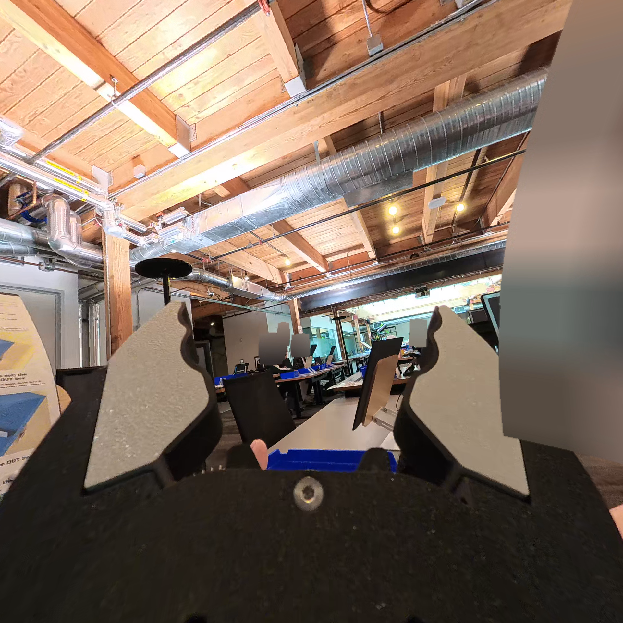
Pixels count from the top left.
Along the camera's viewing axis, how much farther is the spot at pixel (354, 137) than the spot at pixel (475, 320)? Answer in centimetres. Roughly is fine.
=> Roughly 79 centimeters farther from the camera.
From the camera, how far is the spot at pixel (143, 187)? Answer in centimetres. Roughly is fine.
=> Around 278 centimeters.
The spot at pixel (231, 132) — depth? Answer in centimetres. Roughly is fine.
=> Roughly 233 centimeters from the viewpoint.
